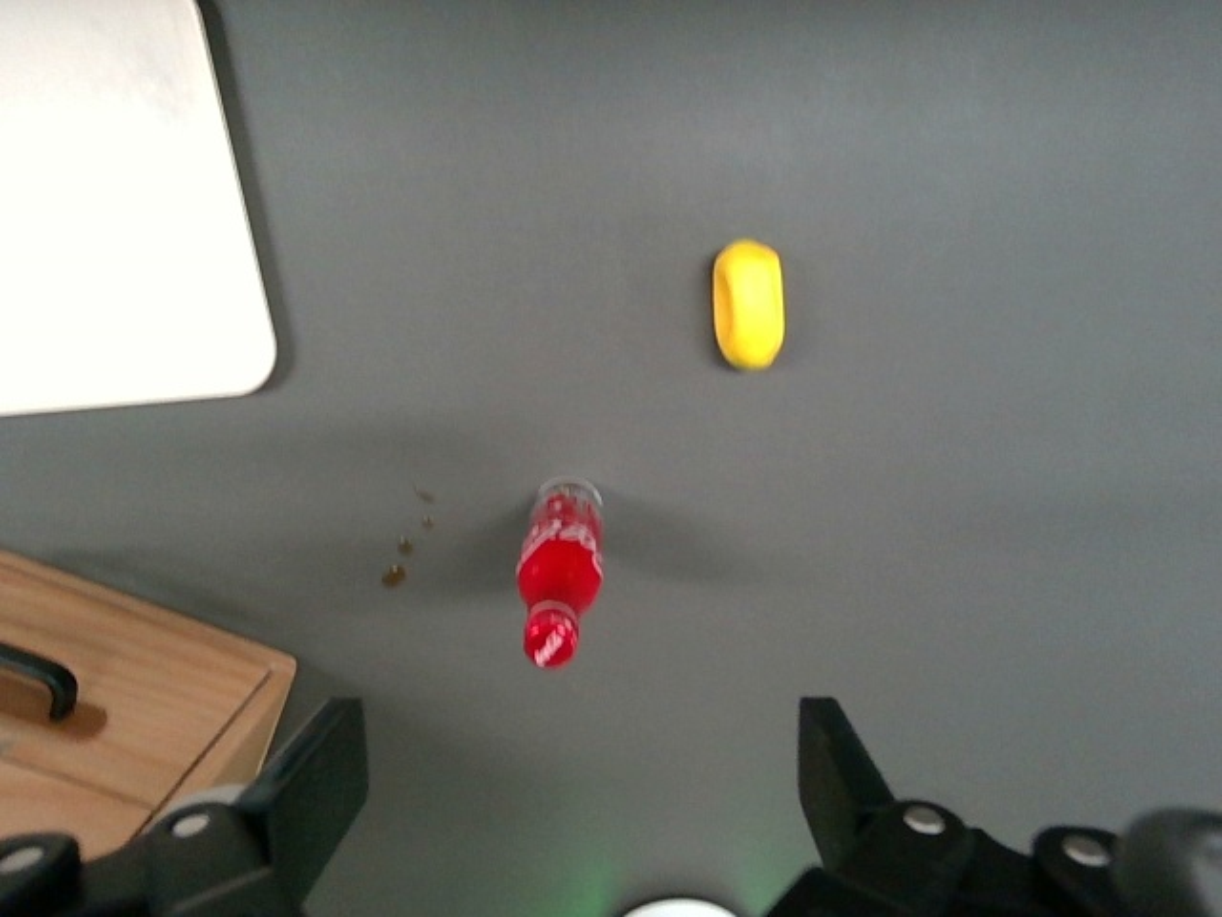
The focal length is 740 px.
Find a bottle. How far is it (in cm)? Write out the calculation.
Position in the image: (562, 549)
Edge pixels: (518, 573), (602, 573)
Size in the image = 602 − 518 = 84 px
Real size ≈ 5.1 cm
Depth = focal length × real size ÷ size in the image = 740 × 5.1 ÷ 84 = 44.9 cm
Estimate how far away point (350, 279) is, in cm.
49.6
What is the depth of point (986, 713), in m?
0.616
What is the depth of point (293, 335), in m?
0.507
